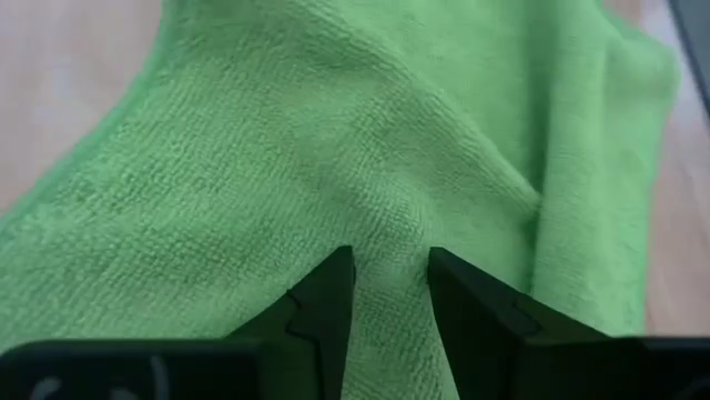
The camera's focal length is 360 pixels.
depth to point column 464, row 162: 0.137 meters
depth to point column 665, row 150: 0.167 meters
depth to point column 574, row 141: 0.144 meters
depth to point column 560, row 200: 0.137 meters
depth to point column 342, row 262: 0.093 meters
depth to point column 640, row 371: 0.036 meters
